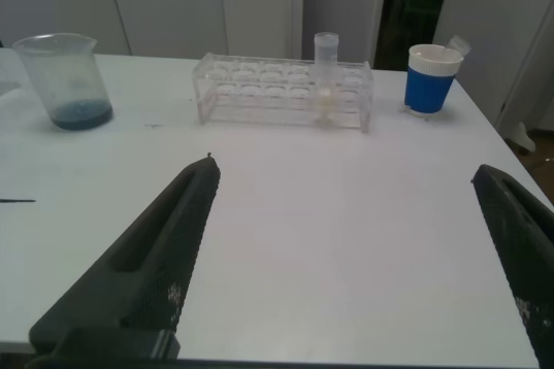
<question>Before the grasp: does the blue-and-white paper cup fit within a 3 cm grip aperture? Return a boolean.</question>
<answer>False</answer>
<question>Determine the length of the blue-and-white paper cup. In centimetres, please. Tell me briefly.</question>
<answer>Around 10.1 cm long.</answer>
